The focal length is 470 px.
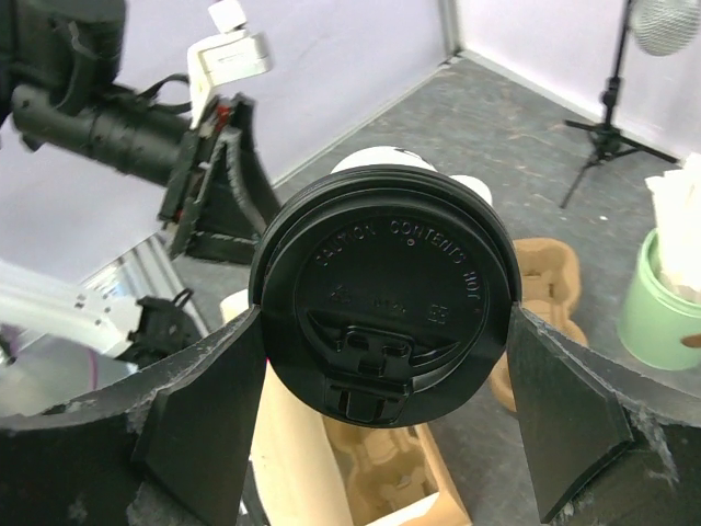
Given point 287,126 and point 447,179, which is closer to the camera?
point 447,179

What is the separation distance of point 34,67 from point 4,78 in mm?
23

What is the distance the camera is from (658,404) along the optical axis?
7.0 cm

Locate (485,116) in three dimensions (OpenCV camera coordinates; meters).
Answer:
(0.248, -0.267, 0.844)

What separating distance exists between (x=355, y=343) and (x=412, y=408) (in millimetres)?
30

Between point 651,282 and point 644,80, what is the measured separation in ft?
1.304

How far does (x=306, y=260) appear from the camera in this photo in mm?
140

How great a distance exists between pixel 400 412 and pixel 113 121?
0.975ft

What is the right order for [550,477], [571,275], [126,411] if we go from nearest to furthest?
[126,411] < [550,477] < [571,275]

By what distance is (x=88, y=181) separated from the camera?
800mm

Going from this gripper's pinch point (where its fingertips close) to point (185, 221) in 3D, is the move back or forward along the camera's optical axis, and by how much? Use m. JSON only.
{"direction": "forward", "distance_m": 0.195}

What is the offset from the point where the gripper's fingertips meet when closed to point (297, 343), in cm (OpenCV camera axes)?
(-2.8, 0.8, 0.2)

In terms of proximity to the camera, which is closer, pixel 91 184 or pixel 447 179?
pixel 447 179

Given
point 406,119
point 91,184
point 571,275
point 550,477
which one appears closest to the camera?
point 550,477

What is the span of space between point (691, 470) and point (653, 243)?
48.7cm

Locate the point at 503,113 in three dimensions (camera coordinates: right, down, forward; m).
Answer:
(0.278, -0.271, 0.836)

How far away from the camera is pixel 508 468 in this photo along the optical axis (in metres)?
0.519

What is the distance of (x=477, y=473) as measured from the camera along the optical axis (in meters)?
0.527

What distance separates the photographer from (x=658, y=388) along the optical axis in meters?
0.081

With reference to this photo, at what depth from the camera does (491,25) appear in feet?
2.891

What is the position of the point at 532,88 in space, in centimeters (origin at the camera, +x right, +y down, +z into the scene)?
(34.0, -32.5, 85.0)

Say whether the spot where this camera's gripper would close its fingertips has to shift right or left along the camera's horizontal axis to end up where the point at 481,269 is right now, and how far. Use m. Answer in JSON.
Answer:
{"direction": "right", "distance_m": 0.026}

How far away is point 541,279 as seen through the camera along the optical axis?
23.53 inches

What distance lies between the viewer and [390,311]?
5.75 inches

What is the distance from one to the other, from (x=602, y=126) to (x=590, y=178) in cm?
8.2

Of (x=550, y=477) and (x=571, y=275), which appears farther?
(x=571, y=275)

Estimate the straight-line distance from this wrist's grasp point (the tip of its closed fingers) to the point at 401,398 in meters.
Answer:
0.027
